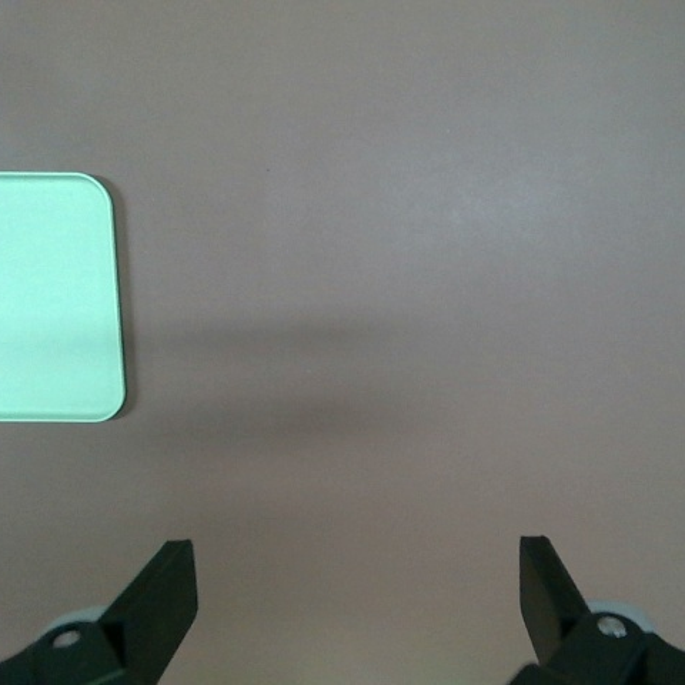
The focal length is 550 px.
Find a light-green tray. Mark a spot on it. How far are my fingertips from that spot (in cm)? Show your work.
Where the fingertips would meet: at (358, 545), depth ≈ 16.4 cm
Light-green tray: at (27, 321), depth ≈ 59.3 cm
Ahead = object depth - fingertip depth = 59.3 - 16.4 = 42.9 cm
Right of the fingertips ≈ -38.7 cm
Down from the fingertips ≈ -8.5 cm
Distance = √(ahead² + right² + down²) = √(42.9² + (-38.7)² + (-8.5)²) = 58.4 cm
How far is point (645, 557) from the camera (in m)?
0.636
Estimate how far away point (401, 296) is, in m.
0.589
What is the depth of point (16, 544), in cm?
63.8
